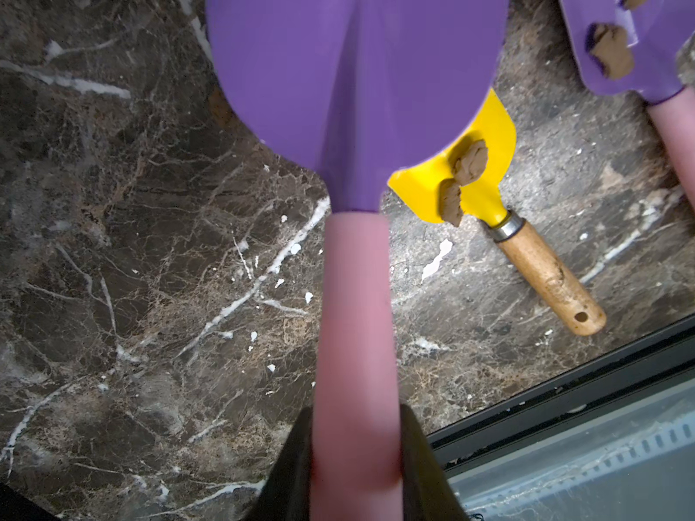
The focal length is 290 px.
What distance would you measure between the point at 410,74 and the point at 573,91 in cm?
14.7

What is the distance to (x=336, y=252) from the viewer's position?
0.07 m

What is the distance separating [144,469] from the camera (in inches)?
11.32

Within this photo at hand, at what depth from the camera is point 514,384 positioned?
23.9cm

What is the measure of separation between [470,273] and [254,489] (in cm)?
28.5

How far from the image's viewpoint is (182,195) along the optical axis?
186 millimetres

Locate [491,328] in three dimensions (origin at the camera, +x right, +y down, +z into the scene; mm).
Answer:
(108, 48, 220)

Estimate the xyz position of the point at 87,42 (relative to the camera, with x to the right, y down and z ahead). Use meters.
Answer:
(-0.141, -0.111, 0.156)

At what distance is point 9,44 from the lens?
0.16m

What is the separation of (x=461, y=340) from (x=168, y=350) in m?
0.23

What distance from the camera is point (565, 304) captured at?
0.583 feet

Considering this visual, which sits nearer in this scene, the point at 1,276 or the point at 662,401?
the point at 1,276

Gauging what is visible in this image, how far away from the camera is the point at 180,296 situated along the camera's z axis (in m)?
0.21

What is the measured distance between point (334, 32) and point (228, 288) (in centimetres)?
17.7

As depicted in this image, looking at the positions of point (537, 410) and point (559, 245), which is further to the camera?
point (537, 410)

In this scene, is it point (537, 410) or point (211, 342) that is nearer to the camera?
point (211, 342)

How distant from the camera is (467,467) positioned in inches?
10.84
